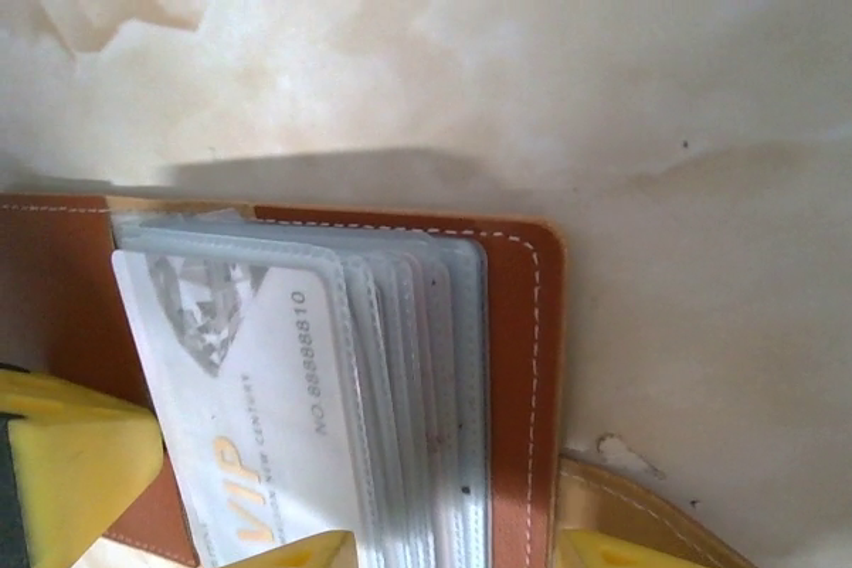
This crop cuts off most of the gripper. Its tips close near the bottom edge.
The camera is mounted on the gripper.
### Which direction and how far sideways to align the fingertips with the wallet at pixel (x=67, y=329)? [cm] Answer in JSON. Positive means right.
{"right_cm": -10.1}

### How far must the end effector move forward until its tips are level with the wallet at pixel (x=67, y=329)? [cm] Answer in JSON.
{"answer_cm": 6.3}

